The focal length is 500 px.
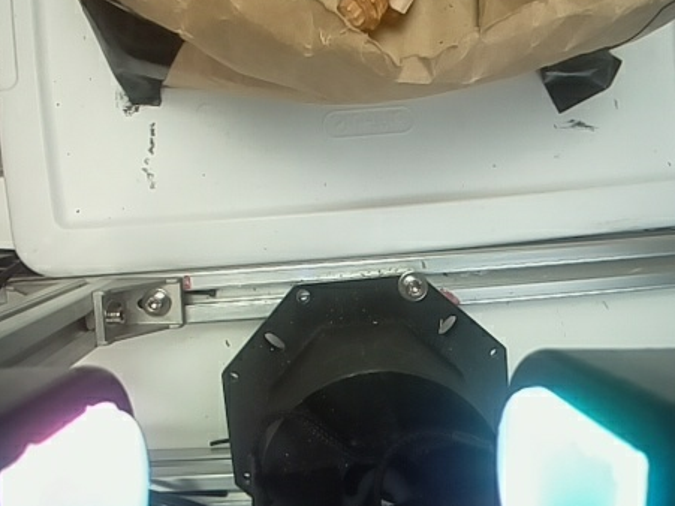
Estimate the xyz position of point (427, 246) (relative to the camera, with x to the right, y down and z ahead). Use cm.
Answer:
(5.2, -0.4, 29.0)

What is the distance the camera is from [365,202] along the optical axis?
0.29 metres

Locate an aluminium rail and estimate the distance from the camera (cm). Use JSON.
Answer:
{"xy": [252, 303], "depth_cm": 29.6}

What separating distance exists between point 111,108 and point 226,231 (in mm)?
101

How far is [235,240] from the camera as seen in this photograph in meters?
0.29

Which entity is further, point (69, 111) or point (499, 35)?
point (69, 111)

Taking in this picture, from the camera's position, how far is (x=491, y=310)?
0.977 ft

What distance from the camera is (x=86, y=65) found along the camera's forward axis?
0.28 m

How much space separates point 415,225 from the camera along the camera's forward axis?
0.29m

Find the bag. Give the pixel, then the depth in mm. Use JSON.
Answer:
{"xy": [295, 44], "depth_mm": 149}

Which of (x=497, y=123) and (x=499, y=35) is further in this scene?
(x=497, y=123)

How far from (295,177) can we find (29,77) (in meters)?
0.17

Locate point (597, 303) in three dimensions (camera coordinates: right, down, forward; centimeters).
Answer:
(15.5, 3.0, 30.1)

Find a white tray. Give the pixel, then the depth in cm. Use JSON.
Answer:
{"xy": [371, 181], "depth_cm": 28.7}

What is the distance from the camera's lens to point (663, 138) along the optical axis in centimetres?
29.1

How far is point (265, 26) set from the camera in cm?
14.8

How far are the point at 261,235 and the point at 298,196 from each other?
0.103 ft

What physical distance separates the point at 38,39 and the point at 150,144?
0.10 m

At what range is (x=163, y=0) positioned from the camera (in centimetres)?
15.5
